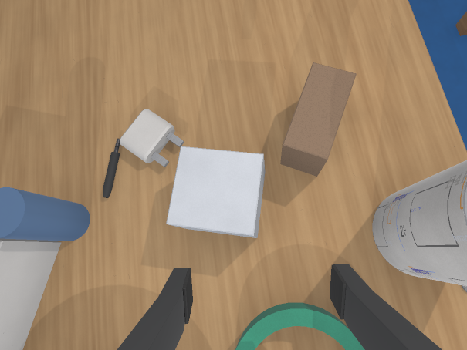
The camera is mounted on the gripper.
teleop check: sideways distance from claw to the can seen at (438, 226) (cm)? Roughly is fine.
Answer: Should be 8 centimetres right.
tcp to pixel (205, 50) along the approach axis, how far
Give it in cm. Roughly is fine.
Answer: Around 19 centimetres forward.
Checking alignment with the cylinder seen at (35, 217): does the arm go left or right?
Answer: The answer is left.
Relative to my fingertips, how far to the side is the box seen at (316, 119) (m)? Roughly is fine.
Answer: Approximately 0.05 metres right.
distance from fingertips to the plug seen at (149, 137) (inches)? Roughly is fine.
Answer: About 7 inches from the plug seen at (149, 137).
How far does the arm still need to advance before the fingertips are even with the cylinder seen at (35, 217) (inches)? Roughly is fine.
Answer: 3 inches.
